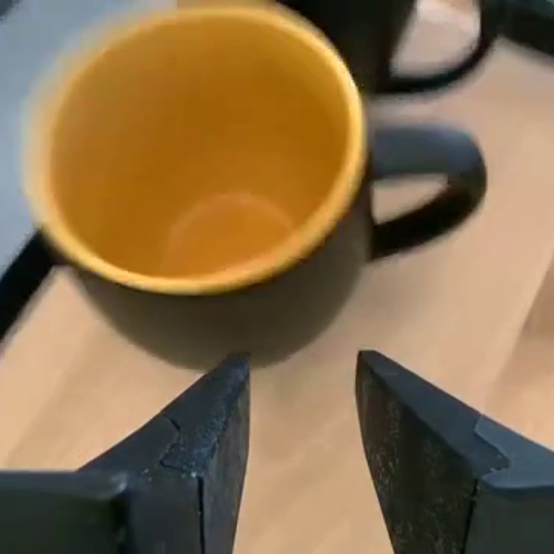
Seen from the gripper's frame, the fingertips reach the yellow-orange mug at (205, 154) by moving 28 millimetres left, 38 millimetres up and 82 millimetres forward.
